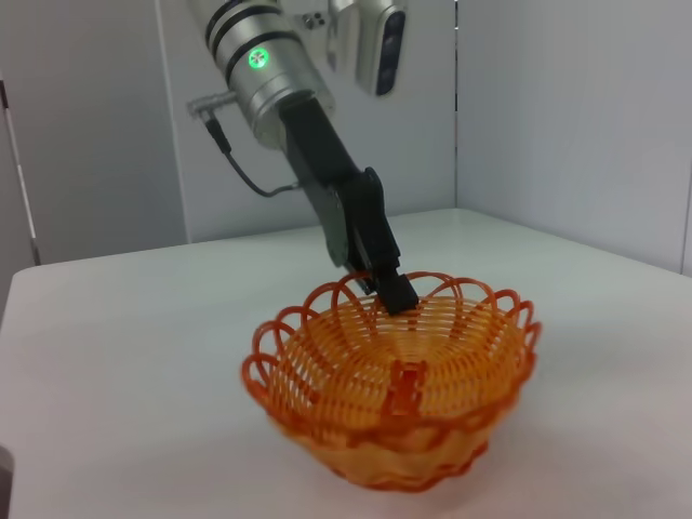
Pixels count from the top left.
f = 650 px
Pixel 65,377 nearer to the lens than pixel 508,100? Yes.
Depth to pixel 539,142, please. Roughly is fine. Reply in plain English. I'd say 762 mm.
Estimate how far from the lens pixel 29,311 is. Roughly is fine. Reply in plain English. 603 mm.
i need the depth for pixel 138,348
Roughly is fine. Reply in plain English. Pixel 138,348 sits about 506 mm away.
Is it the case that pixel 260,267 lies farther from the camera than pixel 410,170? No.
